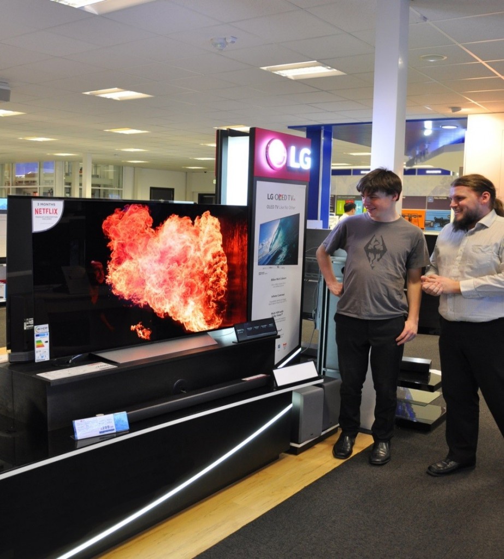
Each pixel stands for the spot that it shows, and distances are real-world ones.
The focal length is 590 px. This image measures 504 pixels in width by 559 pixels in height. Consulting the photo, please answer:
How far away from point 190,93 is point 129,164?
1215 centimetres

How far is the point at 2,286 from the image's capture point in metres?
6.93

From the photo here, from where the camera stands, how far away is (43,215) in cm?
232

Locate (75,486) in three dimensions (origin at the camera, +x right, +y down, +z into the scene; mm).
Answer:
(-648, 758, 2146)

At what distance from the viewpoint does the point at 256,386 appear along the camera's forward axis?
304 cm

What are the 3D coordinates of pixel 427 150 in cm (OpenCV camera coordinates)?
(340, -250, 1137)

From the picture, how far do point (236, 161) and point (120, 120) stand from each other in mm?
7056

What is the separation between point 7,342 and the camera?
235 cm

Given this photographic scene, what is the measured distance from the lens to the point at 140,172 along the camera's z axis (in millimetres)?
20578

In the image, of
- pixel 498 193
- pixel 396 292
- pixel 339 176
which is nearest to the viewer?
pixel 396 292

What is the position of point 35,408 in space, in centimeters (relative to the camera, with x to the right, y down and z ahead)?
(-84, 50, 228)

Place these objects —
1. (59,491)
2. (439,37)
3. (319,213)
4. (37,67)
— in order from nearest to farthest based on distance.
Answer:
(59,491), (439,37), (37,67), (319,213)

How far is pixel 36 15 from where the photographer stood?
4676 millimetres

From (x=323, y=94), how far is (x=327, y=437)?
4980 millimetres

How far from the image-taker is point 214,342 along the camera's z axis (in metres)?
3.08

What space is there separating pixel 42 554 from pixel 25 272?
40.7 inches

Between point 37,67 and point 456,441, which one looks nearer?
point 456,441

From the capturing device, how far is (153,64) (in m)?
6.12

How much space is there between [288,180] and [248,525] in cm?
212

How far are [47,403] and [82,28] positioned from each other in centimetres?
383

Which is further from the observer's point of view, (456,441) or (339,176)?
(339,176)

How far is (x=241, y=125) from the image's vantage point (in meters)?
10.2

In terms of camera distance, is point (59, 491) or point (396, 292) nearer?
point (59, 491)
